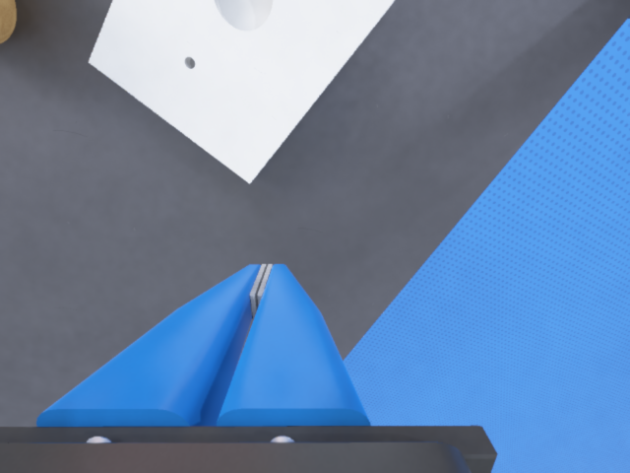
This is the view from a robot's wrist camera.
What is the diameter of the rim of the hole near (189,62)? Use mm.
Approx. 6 mm.

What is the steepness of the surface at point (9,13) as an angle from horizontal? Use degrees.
Approx. 78°.

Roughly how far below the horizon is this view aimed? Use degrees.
Approx. 59°.

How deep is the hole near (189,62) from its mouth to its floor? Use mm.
Approx. 9 mm.

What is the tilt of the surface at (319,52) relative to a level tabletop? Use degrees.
Approx. 0°.

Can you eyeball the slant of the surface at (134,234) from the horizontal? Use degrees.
Approx. 0°.

